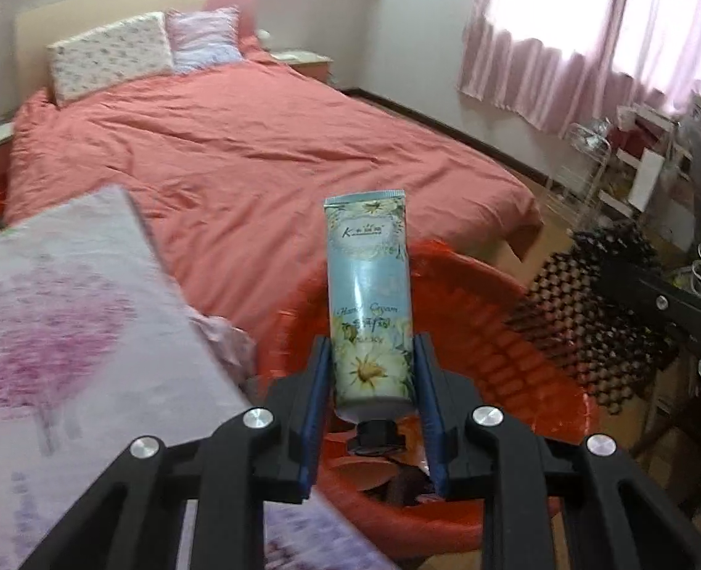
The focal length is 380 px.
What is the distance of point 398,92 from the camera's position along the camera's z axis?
8.743 ft

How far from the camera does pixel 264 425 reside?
73 mm

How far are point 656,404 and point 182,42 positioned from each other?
102.79 inches

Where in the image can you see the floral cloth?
(25, 347)

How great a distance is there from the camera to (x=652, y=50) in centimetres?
118.7

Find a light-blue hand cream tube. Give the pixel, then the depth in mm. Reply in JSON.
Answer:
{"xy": [370, 298], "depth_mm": 115}

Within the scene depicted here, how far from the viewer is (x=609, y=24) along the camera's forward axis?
1.284 meters

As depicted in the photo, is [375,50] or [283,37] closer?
[283,37]

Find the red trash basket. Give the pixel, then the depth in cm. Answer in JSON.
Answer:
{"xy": [500, 347], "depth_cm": 37.2}

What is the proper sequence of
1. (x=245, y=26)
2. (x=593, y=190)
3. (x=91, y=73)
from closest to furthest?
(x=91, y=73) → (x=593, y=190) → (x=245, y=26)

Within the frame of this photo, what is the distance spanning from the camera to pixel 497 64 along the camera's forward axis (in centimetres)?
195.5

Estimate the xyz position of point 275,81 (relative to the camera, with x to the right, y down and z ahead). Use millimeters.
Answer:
(-361, -938, 1555)

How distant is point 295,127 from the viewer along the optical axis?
1.178 meters

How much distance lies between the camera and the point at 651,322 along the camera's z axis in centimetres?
11.2

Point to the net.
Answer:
[580, 304]

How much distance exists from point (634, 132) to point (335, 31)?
2.209 meters

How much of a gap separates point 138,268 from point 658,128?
1.968 m

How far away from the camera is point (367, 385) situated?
0.104 m

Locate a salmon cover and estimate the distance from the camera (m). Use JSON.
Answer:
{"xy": [253, 162], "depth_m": 0.975}

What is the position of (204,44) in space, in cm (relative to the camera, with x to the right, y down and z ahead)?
(-82.7, -129.3, 165.6)

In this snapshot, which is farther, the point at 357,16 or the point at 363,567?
the point at 357,16

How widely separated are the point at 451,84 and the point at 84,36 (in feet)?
7.688
